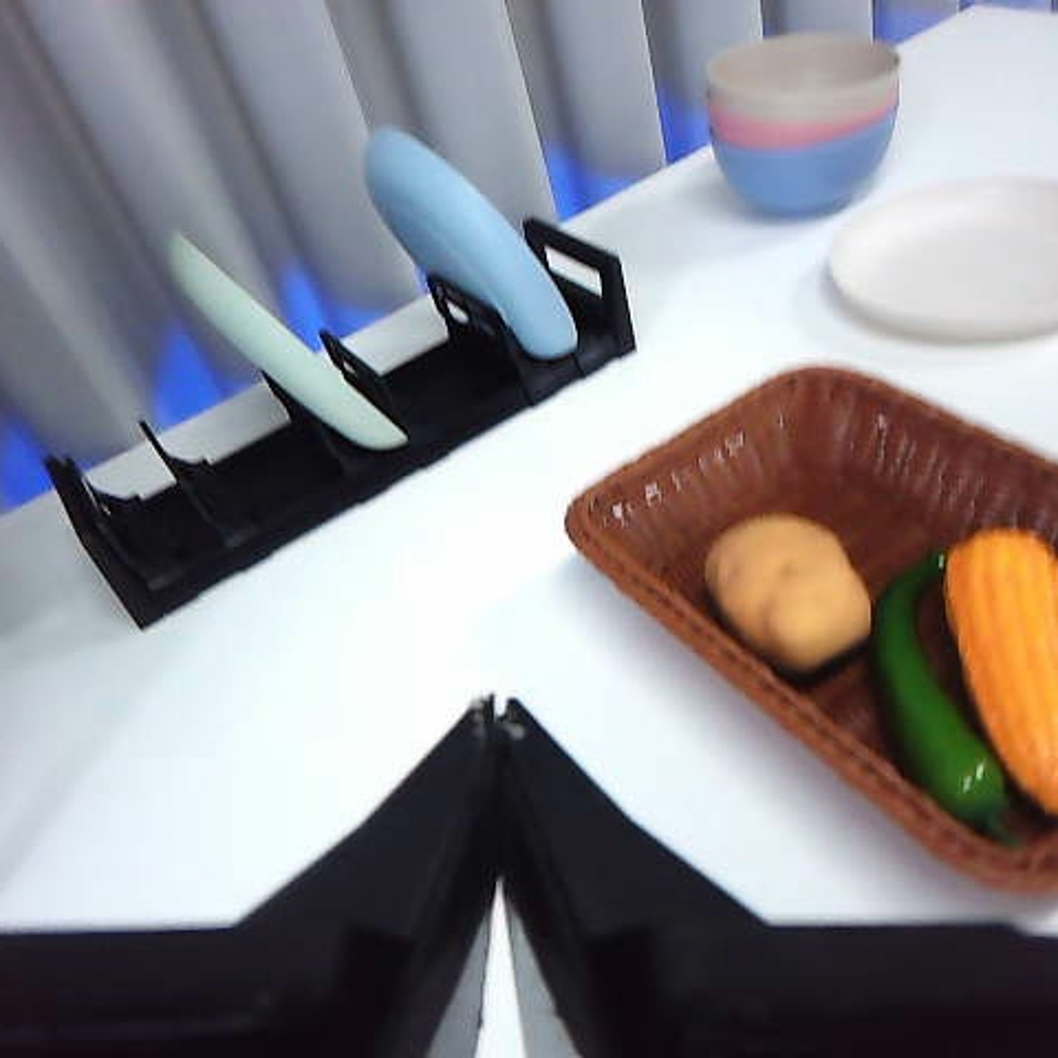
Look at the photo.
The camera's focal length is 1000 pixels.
how wide the tan potato is?
6.3 cm
What's the depth of the orange corn in this frame?
39.8 cm
